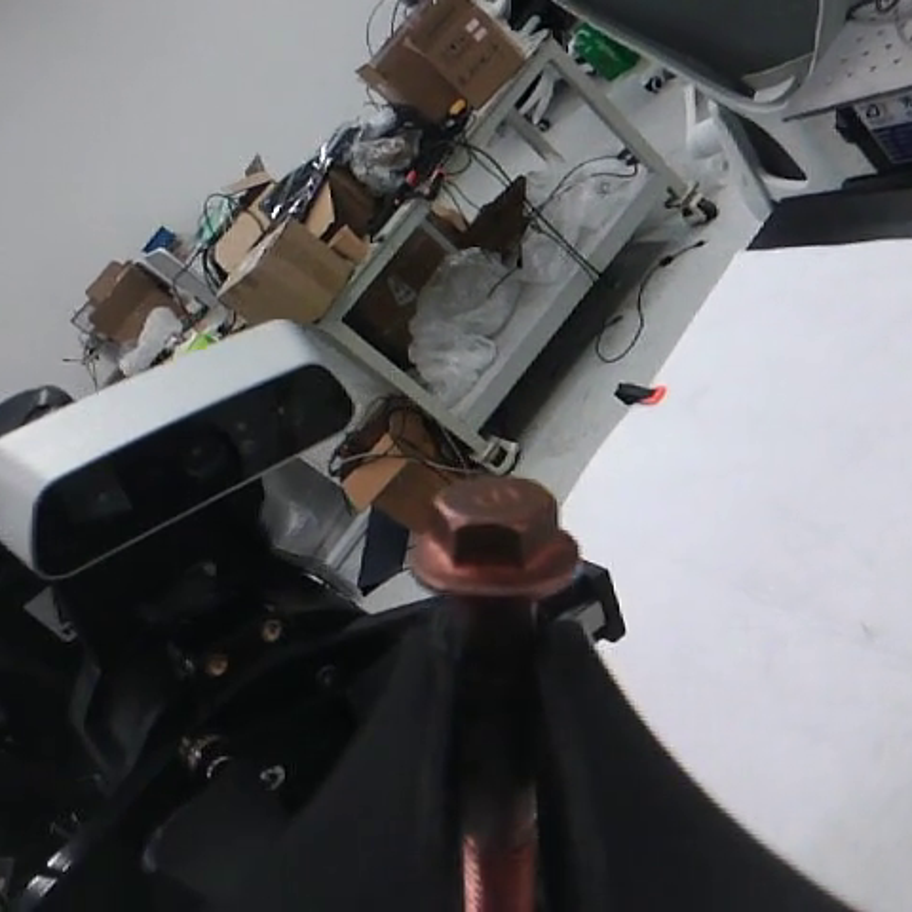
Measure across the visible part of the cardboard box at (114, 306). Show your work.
Real size ≈ 32.5 cm
Endpoints: (90, 320), (158, 282)
Size in pixels = sqrt((158 - 90)^2 + (320 - 282)^2) = 78 px
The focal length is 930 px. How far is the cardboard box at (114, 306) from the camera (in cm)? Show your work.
Distance = focal length * real size / size in pixels = 930 * 32.5 / 78 = 387.5 cm
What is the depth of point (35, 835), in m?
0.24
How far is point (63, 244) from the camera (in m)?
4.15
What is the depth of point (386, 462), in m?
2.97
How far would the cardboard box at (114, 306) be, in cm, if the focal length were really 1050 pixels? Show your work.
Distance = focal length * real size / size in pixels = 1050 * 32.5 / 78 = 437.5 cm
